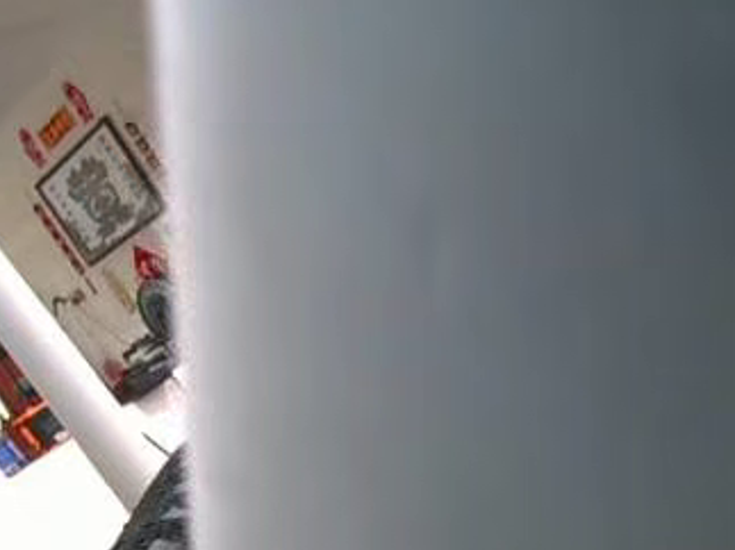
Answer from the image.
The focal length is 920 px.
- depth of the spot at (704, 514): 5cm
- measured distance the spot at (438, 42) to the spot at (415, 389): 2cm
